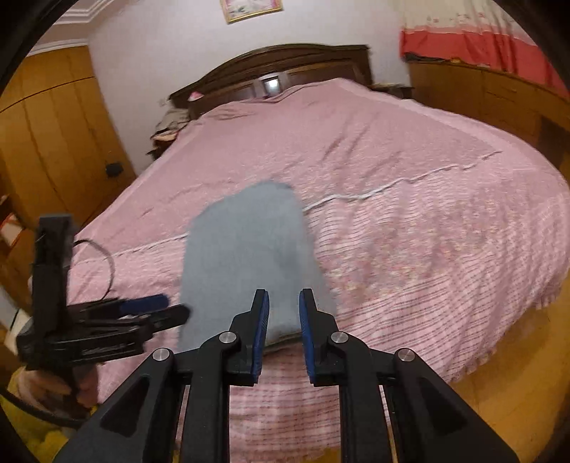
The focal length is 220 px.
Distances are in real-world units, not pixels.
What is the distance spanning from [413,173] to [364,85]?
1.98 m

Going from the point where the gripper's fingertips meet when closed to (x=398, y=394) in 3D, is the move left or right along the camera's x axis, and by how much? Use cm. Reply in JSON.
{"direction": "right", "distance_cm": 3.6}

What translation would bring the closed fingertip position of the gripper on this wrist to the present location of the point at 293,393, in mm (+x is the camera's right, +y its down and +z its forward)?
(5, 81, 7)

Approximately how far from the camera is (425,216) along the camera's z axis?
0.23 metres

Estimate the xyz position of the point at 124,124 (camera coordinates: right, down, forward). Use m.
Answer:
(-1.956, -1.391, 1.855)

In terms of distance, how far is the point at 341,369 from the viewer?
2.49 inches

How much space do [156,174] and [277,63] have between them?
1667mm

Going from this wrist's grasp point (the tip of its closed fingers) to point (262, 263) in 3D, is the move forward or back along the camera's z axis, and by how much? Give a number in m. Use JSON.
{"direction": "forward", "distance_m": 0.081}

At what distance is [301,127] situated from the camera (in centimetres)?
66.2

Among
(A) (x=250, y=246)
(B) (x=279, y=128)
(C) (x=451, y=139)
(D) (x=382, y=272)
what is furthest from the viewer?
(B) (x=279, y=128)

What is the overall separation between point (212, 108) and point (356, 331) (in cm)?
225.5

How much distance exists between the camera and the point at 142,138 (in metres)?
2.01

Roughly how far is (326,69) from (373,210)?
2.04 metres

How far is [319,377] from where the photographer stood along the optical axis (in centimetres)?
6.3

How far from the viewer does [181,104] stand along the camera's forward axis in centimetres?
179.9

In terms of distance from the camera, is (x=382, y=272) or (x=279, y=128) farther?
(x=279, y=128)

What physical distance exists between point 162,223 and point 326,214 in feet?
1.08

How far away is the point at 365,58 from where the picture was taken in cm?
151.1

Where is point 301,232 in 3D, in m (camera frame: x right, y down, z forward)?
(0.017, -0.006, 0.235)

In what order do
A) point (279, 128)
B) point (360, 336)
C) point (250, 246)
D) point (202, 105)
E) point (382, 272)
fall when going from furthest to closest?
point (202, 105), point (279, 128), point (250, 246), point (382, 272), point (360, 336)

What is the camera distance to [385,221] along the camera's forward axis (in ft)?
0.80

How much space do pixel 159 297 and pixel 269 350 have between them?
13.3cm

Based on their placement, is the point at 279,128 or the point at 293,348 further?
the point at 279,128

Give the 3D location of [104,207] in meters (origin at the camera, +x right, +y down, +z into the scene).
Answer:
(-1.906, -0.328, 1.724)

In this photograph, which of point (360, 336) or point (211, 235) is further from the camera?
point (211, 235)

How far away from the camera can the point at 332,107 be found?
34.10 inches

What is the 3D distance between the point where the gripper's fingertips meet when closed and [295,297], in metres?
0.04
